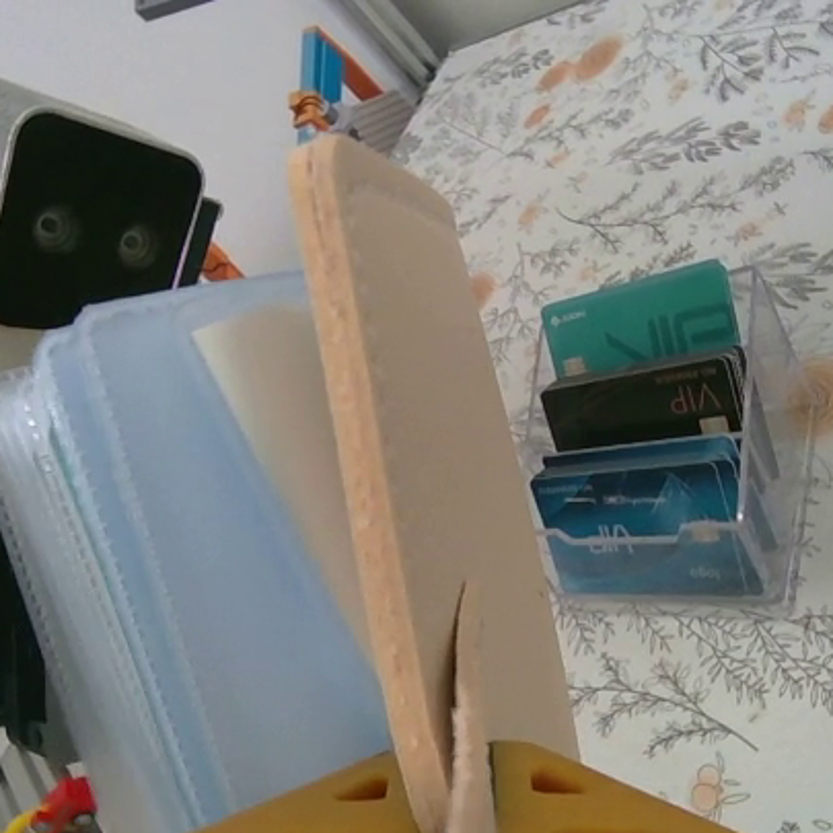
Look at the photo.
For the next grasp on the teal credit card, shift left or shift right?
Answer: right
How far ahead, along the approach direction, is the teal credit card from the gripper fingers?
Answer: ~250 millimetres
